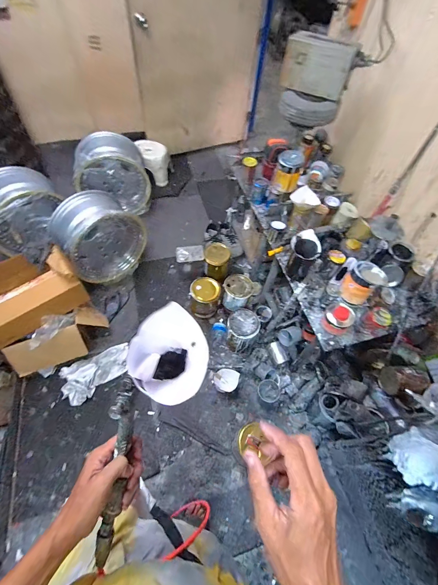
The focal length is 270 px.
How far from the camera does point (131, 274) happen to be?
169.1 centimetres

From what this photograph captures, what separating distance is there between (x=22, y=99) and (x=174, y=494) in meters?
2.53

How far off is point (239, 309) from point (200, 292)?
223mm

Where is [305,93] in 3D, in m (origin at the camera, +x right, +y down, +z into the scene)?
(0.343, -0.788, 1.083)

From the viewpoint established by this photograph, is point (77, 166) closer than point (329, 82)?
No

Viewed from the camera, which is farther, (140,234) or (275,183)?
(140,234)

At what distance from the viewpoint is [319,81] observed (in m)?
1.04

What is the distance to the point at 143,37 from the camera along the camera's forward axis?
164.7 cm

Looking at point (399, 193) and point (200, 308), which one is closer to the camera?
point (399, 193)

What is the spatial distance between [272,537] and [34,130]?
264.0 cm

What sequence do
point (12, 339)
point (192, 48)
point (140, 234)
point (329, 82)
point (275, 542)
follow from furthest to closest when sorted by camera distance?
point (192, 48)
point (140, 234)
point (12, 339)
point (329, 82)
point (275, 542)

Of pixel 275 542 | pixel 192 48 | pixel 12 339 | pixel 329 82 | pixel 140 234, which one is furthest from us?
pixel 192 48

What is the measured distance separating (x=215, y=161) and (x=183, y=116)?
0.42 metres

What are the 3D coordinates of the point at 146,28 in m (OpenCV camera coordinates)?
(-0.426, -1.548, 1.607)

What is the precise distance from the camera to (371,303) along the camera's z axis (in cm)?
105.0

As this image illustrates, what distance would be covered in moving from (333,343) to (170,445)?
33.27 inches

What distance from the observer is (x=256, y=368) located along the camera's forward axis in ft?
4.48

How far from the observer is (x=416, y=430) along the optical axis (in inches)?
22.47

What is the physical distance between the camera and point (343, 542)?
1085 mm

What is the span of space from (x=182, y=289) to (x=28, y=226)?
36.99 inches

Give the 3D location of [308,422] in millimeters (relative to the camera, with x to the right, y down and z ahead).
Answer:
(417, 606, 1278)

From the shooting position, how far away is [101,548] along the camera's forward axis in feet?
1.28

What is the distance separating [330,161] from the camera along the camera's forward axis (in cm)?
140.5
